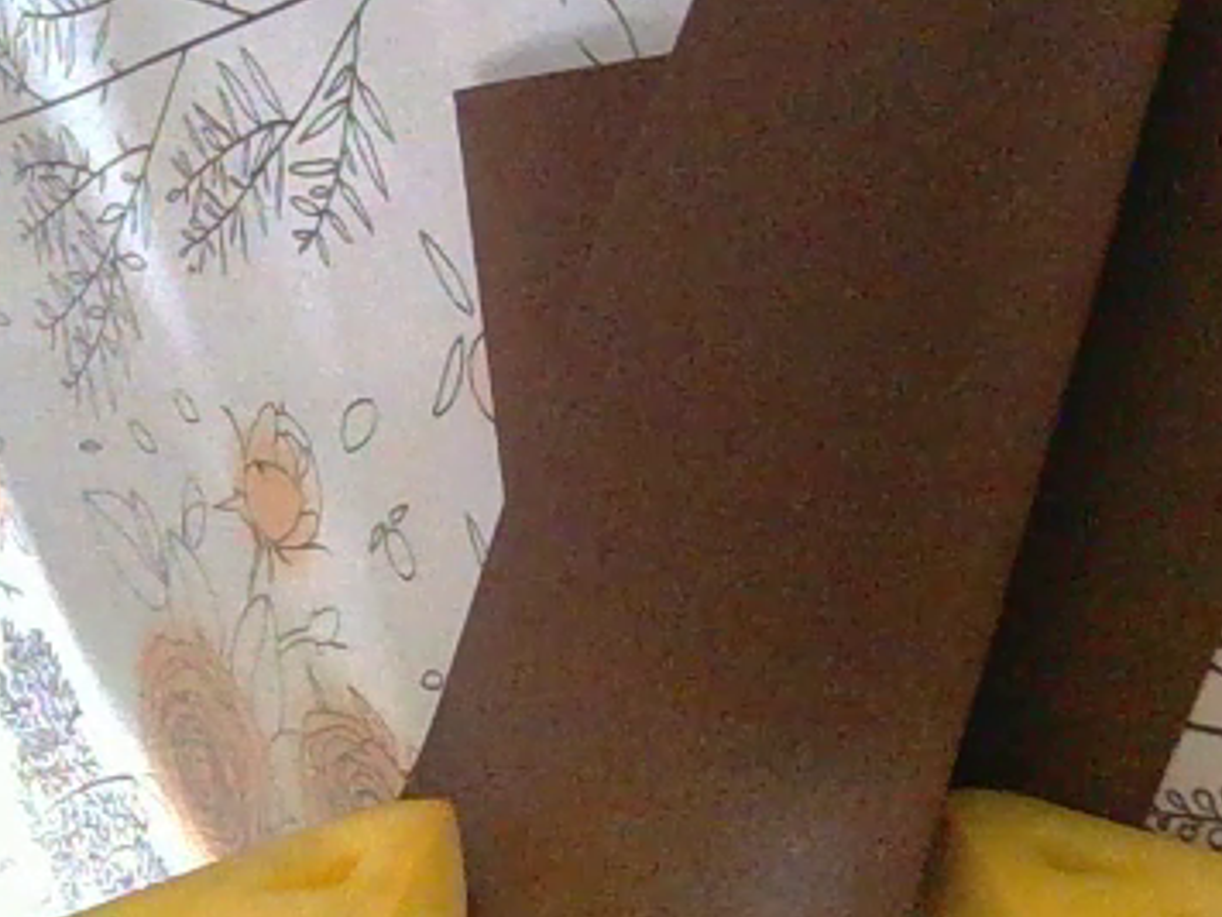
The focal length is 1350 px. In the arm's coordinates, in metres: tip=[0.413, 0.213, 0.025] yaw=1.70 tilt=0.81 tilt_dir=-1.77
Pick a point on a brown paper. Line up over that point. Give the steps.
Brown paper: pixel (691, 746)
Where the gripper would land: (700, 863)
Error right in the picture ≈ 0.006 m
Error up in the picture ≈ 0.013 m
Picture right, in the arm's axes = (cos(yaw), sin(yaw)) = (cos(1.70), sin(1.70)) = (-0.129, 0.992)
Picture up, in the arm's axes = (-sin(yaw), cos(yaw)) = (-0.992, -0.129)
Move = error right · picture right + error up · picture up = 0.006 · (-0.129, 0.992) + 0.013 · (-0.992, -0.129) = (-0.014, 0.004) m
Target = tip + move = (0.413, 0.213) + (-0.014, 0.004) = (0.399, 0.217) m
Distance to move = √((-0.014)² + 0.004²) = 0.015 m
Lined up to begin with (within 0.02 m)? 0.015 < 0.02, so yes
